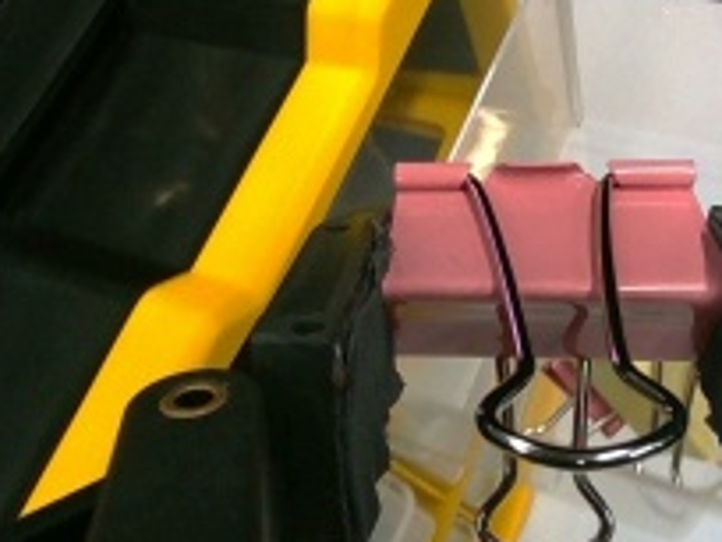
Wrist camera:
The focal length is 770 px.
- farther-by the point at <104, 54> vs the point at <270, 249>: 3 cm.
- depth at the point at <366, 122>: 16 cm.
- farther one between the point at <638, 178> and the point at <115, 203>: The point at <115, 203>.
